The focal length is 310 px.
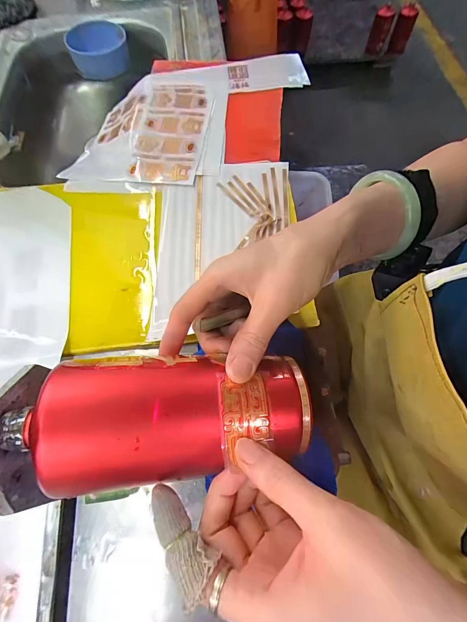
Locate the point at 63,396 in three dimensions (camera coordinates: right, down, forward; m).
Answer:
(-0.103, 0.052, 0.186)

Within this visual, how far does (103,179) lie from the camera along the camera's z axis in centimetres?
42.1

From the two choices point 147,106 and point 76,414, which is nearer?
point 76,414

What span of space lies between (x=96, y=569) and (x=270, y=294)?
0.28m

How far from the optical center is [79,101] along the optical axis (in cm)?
63.1

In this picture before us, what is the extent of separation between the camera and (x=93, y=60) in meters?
0.59

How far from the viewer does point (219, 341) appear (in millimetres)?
231

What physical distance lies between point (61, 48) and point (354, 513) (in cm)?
85.4

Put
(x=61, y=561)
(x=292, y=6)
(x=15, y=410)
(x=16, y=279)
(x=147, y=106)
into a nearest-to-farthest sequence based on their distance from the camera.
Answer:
(x=15, y=410) < (x=61, y=561) < (x=16, y=279) < (x=147, y=106) < (x=292, y=6)

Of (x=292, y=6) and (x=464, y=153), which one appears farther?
(x=292, y=6)

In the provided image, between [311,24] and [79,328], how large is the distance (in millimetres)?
2129

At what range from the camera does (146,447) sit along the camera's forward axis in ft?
0.62

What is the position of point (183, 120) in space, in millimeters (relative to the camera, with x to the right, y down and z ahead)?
(-76, -289, 461)

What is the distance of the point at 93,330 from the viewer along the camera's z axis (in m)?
0.34

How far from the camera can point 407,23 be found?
171.0 cm

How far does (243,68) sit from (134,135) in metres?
0.23

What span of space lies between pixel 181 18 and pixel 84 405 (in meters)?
0.76

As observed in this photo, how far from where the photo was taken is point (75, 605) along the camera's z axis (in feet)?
0.83

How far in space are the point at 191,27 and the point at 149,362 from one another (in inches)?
27.38

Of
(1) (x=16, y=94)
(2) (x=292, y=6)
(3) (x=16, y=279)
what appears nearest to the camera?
(3) (x=16, y=279)

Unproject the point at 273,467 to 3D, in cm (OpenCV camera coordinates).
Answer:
(2.2, 8.7, 16.9)

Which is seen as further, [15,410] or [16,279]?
[16,279]

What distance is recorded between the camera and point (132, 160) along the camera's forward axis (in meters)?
0.43
